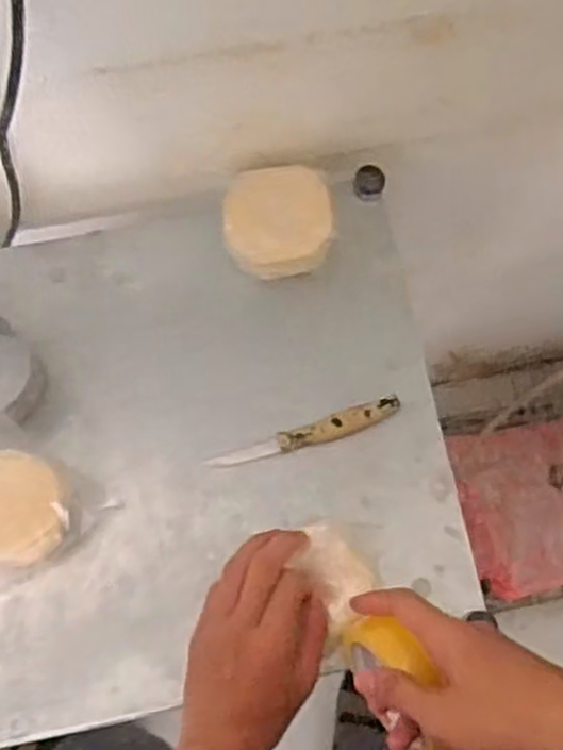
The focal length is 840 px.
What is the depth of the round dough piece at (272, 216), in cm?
65.3
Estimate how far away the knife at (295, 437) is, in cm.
64.7
